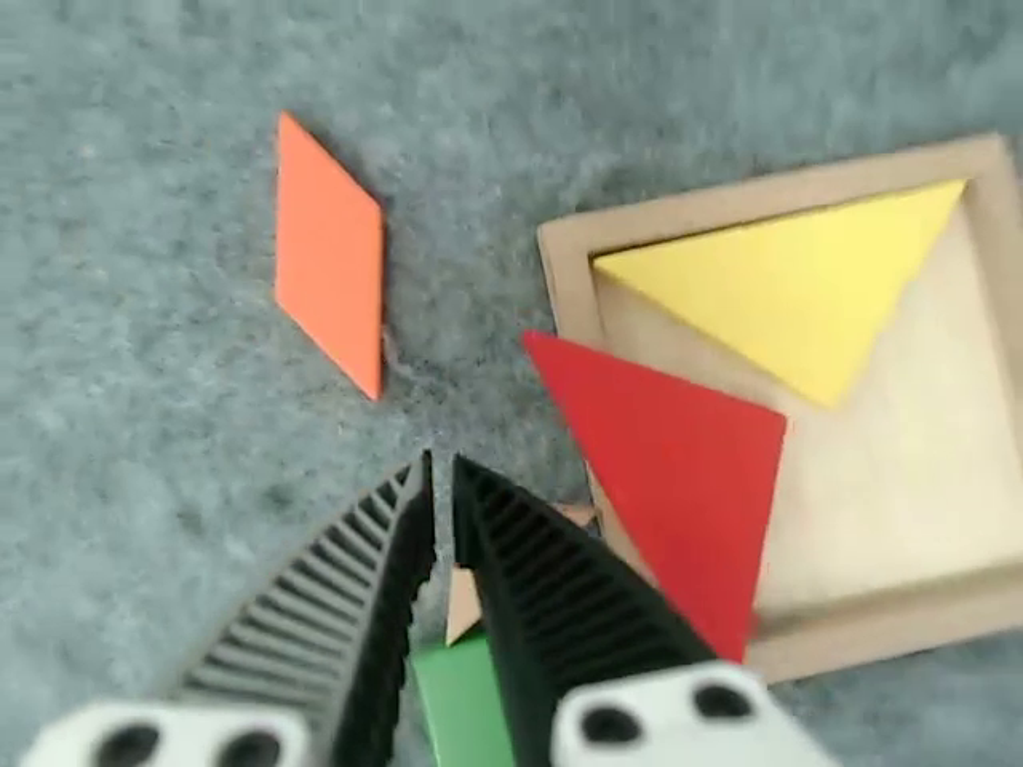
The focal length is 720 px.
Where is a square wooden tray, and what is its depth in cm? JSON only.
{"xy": [561, 264], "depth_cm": 16.2}
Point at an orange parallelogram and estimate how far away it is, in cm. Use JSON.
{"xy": [333, 253], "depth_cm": 16.5}
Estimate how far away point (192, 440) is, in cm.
17.5
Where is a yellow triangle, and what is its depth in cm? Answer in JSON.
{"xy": [798, 286], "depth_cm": 16.0}
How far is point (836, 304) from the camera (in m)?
0.159
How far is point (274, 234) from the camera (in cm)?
17.1
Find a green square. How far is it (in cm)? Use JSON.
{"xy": [464, 713], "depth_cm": 16.0}
